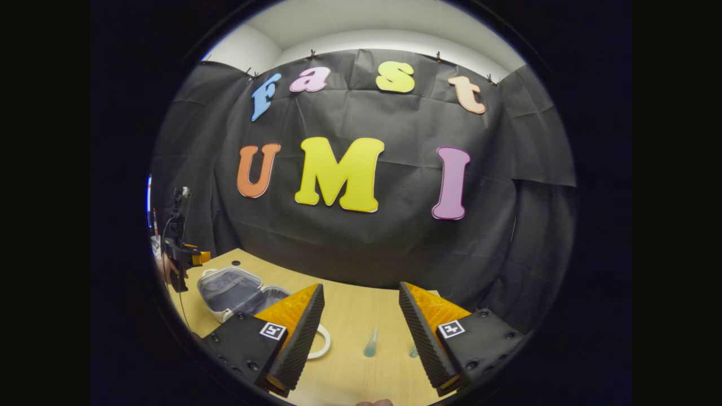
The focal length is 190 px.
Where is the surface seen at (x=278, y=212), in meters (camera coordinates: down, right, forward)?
(0.034, -0.420, 0.798)

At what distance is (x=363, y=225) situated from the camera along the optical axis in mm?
712

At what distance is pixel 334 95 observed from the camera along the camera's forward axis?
28.77 inches

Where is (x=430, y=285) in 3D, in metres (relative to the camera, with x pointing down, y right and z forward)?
(0.420, 0.307, 0.715)

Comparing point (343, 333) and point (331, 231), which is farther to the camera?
point (331, 231)

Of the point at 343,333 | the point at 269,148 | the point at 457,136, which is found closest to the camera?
the point at 343,333

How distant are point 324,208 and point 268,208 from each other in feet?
1.099

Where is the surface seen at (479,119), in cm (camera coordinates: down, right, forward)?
(-48.4, 56.5, 63.1)

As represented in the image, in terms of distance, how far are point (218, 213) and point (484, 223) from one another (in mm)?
1560

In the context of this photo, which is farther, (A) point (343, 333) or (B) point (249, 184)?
(B) point (249, 184)

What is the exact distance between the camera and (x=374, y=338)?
0.401 metres

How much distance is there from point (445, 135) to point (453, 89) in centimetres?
35.7

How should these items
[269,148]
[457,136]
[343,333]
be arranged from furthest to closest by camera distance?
1. [269,148]
2. [457,136]
3. [343,333]

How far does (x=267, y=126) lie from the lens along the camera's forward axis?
0.814 metres

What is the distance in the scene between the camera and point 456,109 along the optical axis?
65.0 cm

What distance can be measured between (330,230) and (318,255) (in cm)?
14.7

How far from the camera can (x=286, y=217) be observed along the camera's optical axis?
785mm

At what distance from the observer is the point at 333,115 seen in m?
0.736

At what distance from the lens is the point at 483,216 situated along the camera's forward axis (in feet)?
2.216

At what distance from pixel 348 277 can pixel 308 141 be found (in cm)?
73.2

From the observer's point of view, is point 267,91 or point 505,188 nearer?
point 505,188

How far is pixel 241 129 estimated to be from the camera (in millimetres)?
847

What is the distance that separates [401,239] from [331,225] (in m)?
0.296
